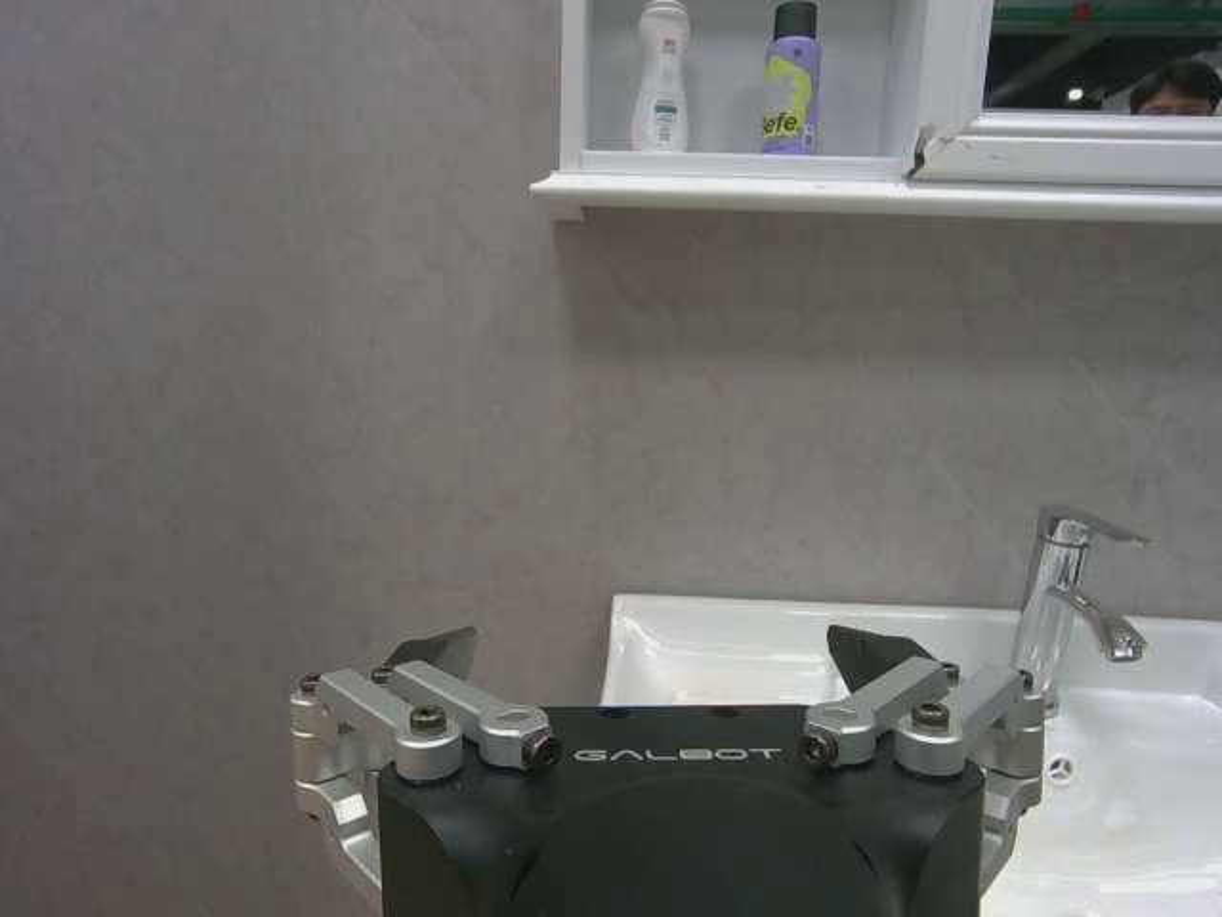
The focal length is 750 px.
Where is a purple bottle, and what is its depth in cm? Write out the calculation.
Location: (795, 56)
Edge pixels: (768, 77), (817, 79)
Apparent size = sqrt((817 - 768)^2 + (79 - 77)^2) = 49 px
True size ≈ 4.0 cm
Distance from the camera = focal length * true size / apparent size = 750 * 4.0 / 49 = 61.2 cm
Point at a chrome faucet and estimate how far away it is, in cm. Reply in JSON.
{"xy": [1054, 600], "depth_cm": 65.1}
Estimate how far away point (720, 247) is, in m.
0.708
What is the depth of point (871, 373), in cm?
72.3
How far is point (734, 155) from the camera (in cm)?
57.7
